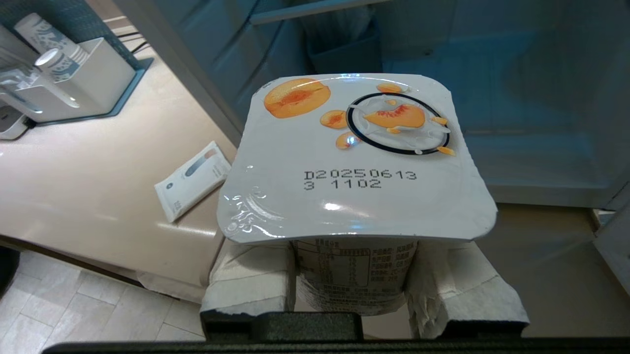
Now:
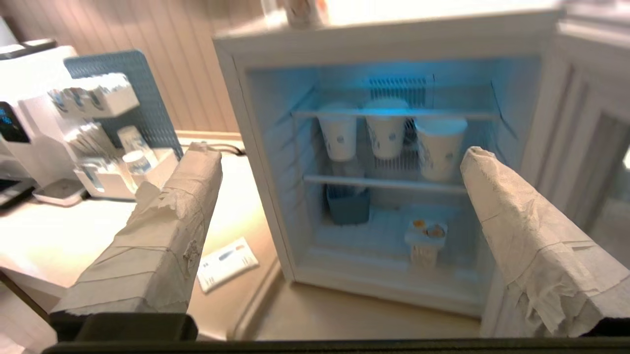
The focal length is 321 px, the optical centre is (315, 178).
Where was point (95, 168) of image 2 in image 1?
[15, 84]
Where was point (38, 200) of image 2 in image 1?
out of view
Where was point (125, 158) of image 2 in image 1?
[38, 62]
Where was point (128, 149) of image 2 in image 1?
[41, 49]
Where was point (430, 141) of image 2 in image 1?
out of view
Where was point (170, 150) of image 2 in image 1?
[101, 41]
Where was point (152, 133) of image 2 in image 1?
[67, 21]
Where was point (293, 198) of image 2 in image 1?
[237, 61]
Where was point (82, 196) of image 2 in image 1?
[27, 125]
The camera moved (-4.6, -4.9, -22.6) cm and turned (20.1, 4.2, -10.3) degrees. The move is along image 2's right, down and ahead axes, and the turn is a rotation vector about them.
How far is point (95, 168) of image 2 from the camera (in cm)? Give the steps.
In image 1: (15, 84)
Lens distortion: small
Without the rotation = (15, 84) rotated by (-20.1, -4.2, 10.3) degrees = (3, 142)
Parallax in x = 3 - 95 = -92 px
Pixels from centre = 3 - 315 = -312 px
Depth = (focal length * move right - pixels from centre * move ahead) / parallax = (321 * (-4.6) - (-312) * (-22.6)) / (-92) = (-1476.6 - 7051.2) / (-92) = -8527.8 / (-92) = 92.7 cm
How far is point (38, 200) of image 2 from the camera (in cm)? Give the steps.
In image 1: out of view, so can't triangulate
Estimated depth: about 106.0 cm
